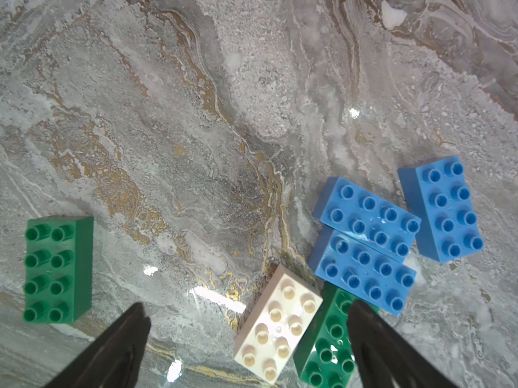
Q1. Suppose the image is cut in two down the middle and only the left piece is saved. Is the lone green brick seen at <57, 268> in the saved piece?
A1. Yes

Q2. If I put my fingers on the left side of the white brick seen at <278, 326>, from the camera's view, are they between the white brick seen at <278, 326> and the lone green brick seen at <57, 268>?
A2. Yes

